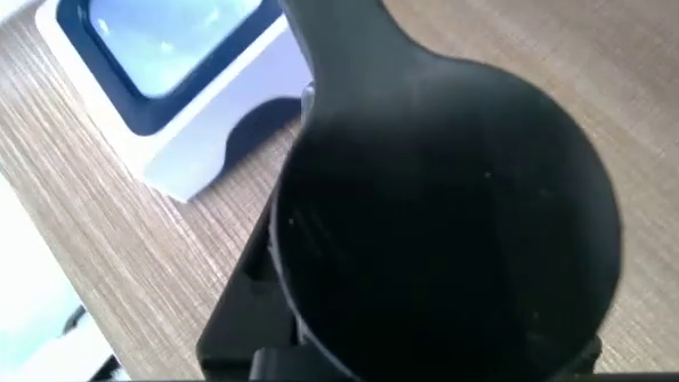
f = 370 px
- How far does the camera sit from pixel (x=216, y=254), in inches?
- Roughly 7.3 inches from the viewpoint.
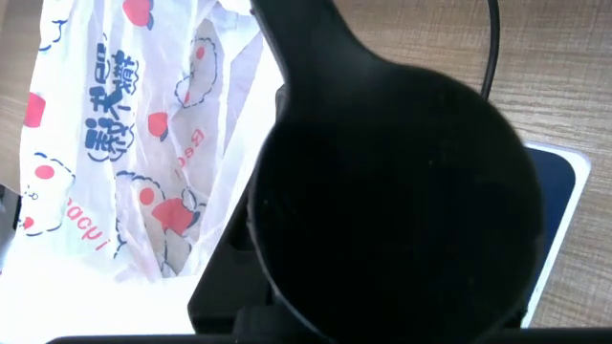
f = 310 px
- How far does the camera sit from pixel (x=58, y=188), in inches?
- Roughly 9.3 inches from the viewpoint.
